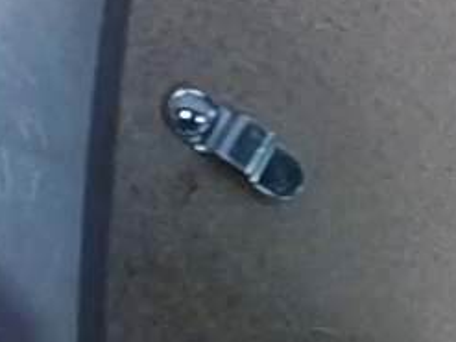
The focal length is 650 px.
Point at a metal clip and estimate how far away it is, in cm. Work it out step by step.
Position in the image: (235, 143)
Endpoints: (167, 96), (302, 187)
Size in the image = sqrt((302 - 167)^2 + (187 - 96)^2) = 163 px
Real size: about 2.7 cm
Depth = focal length * real size / size in the image = 650 * 2.7 / 163 = 10.8 cm
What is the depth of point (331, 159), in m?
0.117
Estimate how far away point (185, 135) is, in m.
0.101
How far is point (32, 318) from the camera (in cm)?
9.7
